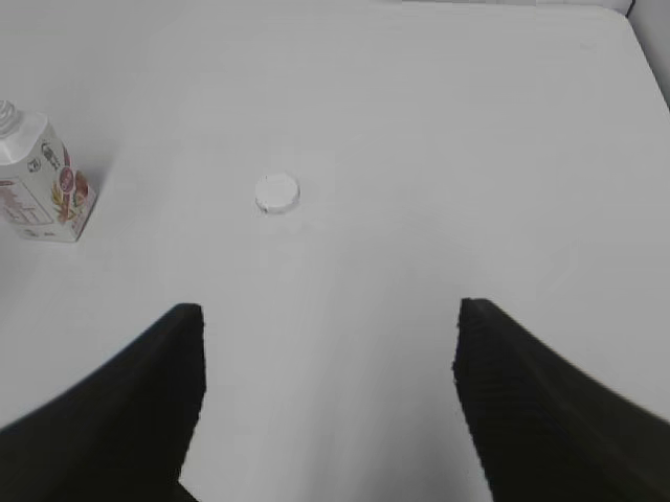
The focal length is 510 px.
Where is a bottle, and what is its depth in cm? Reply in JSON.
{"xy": [47, 198], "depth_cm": 37.5}
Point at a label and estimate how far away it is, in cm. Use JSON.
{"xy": [22, 209], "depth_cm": 38.0}
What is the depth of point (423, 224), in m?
0.424
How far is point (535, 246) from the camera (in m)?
0.411
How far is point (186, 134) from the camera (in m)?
0.487
